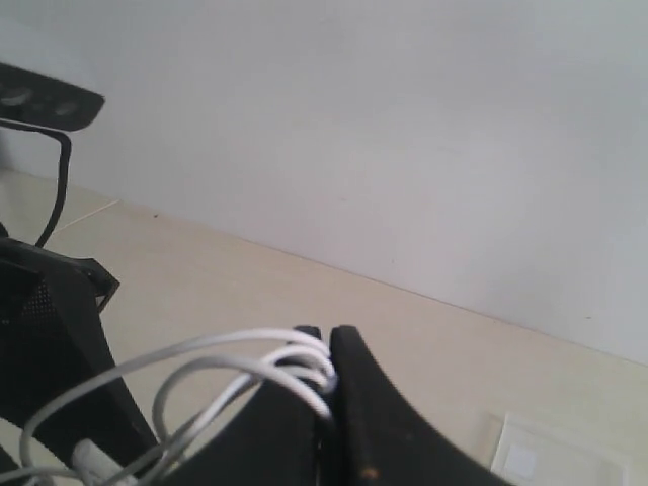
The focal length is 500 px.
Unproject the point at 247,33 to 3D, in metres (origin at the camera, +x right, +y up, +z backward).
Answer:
(-0.100, 0.253, -0.671)

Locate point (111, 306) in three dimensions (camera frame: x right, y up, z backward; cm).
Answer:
(-30.9, -12.2, -73.7)

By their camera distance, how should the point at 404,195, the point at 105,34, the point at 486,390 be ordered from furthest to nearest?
the point at 105,34 > the point at 404,195 > the point at 486,390

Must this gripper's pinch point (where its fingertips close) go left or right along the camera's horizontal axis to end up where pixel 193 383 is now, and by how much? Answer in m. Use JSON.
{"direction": "left", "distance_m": 0.152}

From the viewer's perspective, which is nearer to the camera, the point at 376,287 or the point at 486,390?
the point at 486,390

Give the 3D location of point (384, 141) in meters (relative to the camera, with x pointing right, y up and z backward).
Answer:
(0.078, 0.104, -0.634)

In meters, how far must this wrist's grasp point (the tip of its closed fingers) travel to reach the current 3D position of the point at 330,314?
0.58

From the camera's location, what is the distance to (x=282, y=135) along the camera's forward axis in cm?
72.1

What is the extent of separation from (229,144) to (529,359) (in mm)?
525

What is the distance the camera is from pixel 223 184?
846mm

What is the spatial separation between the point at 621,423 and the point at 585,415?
0.108 feet

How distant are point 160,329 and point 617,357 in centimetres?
57.6

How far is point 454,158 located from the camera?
59.2 centimetres

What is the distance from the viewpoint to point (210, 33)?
708mm

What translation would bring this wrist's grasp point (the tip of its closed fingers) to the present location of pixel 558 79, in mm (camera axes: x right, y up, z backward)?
(231, 172, -372)

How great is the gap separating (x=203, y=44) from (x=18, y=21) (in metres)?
0.47

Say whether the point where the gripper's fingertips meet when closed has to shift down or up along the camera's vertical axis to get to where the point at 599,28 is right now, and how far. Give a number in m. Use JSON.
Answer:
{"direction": "up", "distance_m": 0.207}

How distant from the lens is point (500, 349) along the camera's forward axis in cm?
61.8

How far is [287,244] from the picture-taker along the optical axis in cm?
82.7

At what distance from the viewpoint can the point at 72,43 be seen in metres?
0.89

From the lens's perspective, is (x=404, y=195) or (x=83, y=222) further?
(x=83, y=222)

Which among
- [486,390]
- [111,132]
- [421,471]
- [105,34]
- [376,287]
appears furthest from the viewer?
[111,132]

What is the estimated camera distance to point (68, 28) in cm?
87.7

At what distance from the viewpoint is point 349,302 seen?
0.72m

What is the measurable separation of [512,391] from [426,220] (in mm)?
226

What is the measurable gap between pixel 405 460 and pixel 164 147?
0.89 metres

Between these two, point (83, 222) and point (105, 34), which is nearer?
point (105, 34)
